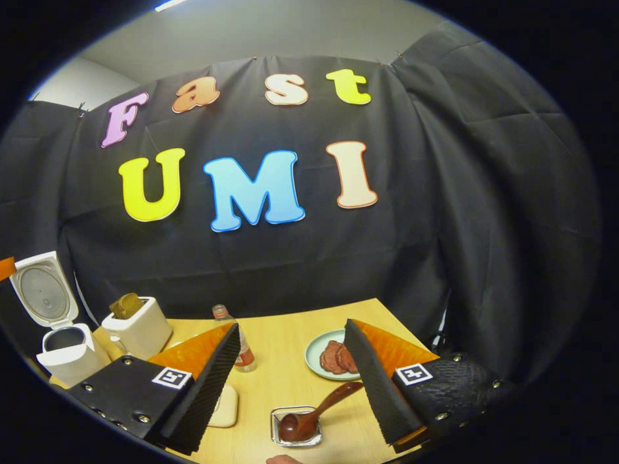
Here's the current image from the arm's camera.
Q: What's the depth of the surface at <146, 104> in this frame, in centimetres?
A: 57.2
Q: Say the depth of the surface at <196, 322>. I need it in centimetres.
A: 61.6
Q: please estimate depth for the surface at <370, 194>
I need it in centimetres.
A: 78.4
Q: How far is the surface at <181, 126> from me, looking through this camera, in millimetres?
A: 636
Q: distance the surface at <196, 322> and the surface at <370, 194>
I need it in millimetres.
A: 857
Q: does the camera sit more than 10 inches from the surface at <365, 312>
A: yes
